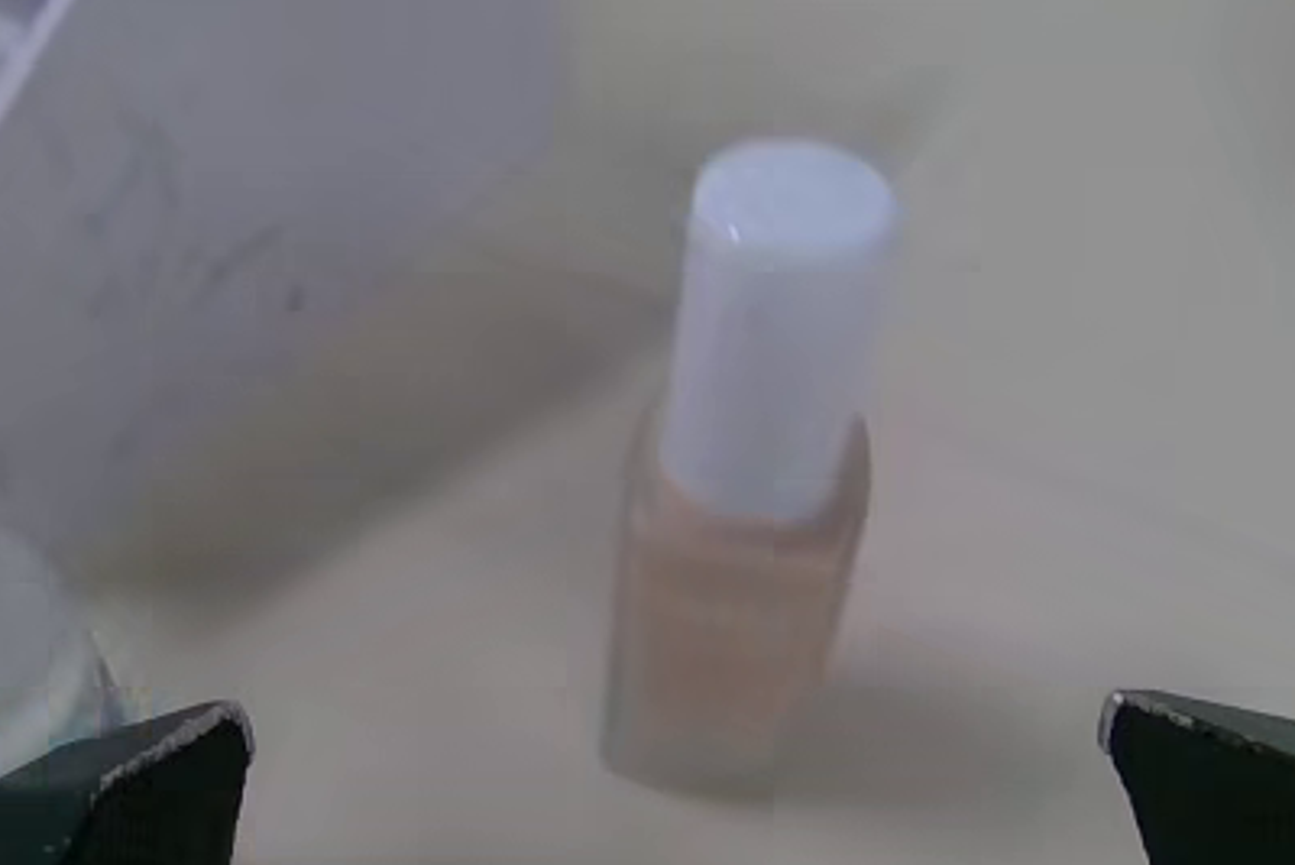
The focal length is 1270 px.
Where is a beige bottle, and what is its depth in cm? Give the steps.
Location: (749, 471)
Endpoints: (636, 451), (864, 481)
Size in pixels = √((864 − 636)² + (481 − 451)²) = 230 px
Actual size ≈ 3.2 cm
Depth = focal length × actual size / size in pixels = 1270 × 3.2 / 230 = 17.7 cm
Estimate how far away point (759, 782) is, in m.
0.213
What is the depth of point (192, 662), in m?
0.227
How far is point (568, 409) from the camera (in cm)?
26.7
